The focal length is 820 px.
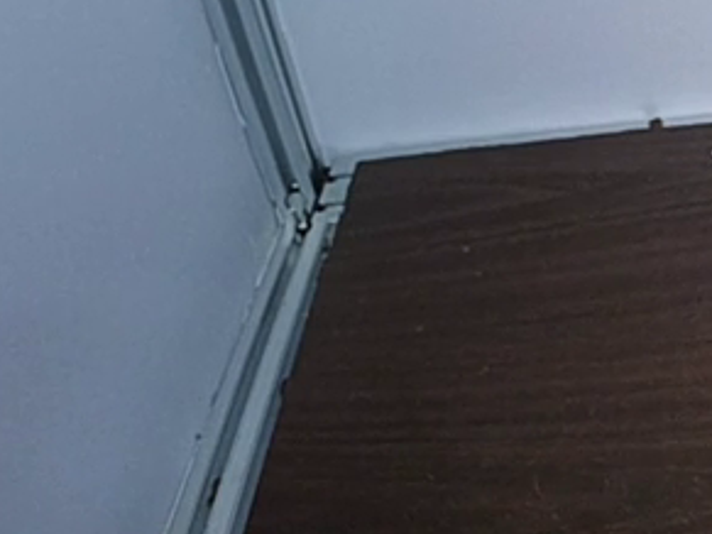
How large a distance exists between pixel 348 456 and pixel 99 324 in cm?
10.9

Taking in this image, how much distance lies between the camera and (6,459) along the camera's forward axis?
0.833ft

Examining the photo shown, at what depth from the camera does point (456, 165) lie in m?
0.454

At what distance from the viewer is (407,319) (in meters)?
0.364

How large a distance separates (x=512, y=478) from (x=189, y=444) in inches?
6.05

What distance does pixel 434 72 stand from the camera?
0.468 metres

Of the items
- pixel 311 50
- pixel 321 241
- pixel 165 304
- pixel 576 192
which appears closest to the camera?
pixel 165 304

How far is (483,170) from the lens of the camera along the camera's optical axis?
0.441 meters

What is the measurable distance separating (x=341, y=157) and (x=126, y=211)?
198mm

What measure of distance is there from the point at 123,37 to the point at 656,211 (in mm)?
261

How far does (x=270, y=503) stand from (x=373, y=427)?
1.98 inches

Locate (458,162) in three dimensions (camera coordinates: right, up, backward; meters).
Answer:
(0.057, 0.058, -0.453)

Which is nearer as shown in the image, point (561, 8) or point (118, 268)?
point (118, 268)

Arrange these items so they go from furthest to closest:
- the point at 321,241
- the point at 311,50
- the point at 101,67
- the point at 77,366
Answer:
1. the point at 311,50
2. the point at 321,241
3. the point at 101,67
4. the point at 77,366

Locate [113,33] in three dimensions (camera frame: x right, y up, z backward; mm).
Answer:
(-109, 99, -343)

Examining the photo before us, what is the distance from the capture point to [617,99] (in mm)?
456

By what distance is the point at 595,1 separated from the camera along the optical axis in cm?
42.2

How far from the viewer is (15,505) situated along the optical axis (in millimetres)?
253

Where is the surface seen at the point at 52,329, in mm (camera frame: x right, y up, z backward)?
(-111, -24, -287)

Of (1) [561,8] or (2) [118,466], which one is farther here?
(1) [561,8]

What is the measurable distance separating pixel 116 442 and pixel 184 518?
4.3cm

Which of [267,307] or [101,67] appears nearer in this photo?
[101,67]

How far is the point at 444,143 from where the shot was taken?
19.33 inches
